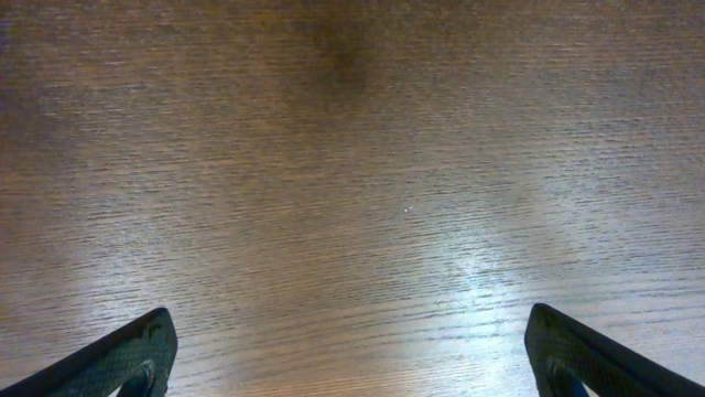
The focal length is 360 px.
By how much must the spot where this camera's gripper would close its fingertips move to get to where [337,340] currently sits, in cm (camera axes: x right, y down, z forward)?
(-0.7, 3.6, 8.1)

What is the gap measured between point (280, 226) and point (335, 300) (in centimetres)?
4.6

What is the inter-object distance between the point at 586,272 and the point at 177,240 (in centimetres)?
19.0

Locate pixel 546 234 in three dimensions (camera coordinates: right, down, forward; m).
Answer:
(0.088, 0.016, 0.162)

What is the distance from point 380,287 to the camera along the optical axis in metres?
0.164

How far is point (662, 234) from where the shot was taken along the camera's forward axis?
0.561 ft

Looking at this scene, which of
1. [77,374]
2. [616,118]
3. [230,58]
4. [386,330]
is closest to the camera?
[77,374]

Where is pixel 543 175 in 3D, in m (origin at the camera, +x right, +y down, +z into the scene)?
(0.079, -0.010, 0.148)

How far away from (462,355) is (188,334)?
0.140 meters

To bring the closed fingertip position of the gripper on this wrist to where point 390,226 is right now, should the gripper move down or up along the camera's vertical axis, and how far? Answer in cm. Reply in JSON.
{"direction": "up", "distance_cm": 2.2}

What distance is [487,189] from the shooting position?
148 mm

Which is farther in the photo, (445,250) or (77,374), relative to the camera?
(445,250)

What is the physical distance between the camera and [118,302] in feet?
0.495

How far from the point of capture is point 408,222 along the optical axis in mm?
150

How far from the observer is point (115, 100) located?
0.379ft

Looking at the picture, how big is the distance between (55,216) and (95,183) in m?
0.021

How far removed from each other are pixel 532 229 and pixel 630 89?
66 mm

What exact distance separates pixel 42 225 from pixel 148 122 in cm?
6.0

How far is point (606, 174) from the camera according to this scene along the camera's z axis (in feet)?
0.497

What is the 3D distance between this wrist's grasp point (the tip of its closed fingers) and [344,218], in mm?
57

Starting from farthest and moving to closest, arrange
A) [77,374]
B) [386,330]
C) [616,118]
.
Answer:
[386,330] → [616,118] → [77,374]

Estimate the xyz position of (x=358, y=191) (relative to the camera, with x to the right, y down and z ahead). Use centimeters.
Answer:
(0.2, -0.3, 14.1)

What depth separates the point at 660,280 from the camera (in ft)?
0.609

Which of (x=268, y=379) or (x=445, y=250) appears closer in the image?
(x=445, y=250)

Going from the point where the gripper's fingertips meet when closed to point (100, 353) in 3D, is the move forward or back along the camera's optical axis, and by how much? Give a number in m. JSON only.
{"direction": "back", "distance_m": 0.027}

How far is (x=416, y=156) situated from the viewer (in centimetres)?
13.7

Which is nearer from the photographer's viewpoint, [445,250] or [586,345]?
[586,345]
